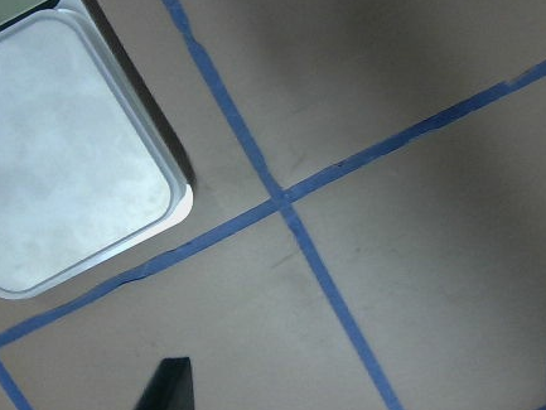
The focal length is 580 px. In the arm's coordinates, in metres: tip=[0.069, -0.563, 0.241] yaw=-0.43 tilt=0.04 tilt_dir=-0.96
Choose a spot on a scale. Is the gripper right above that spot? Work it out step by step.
Scale: at (42, 117)
Where the gripper would land: (327, 191)
Gap right in the image ≈ -0.173 m
Gap up in the image ≈ 0.059 m
Image right, in the arm's axes = (cos(yaw), sin(yaw)) = (cos(-0.43), sin(-0.43)) = (0.909, -0.417)
Image up, in the arm's axes = (-sin(yaw), cos(yaw)) = (0.417, 0.909)
Move = gap right × image right + gap up × image up = -0.173 × (0.909, -0.417) + 0.059 × (0.417, 0.909) = (-0.133, 0.126) m
Goal = tip + move = (0.069, -0.563) + (-0.133, 0.126) = (-0.064, -0.437) m
Distance to move = √((-0.133)² + 0.126²) = 0.183 m
Lined up (within 0.02 m)? 0.183 ≥ 0.02, so no
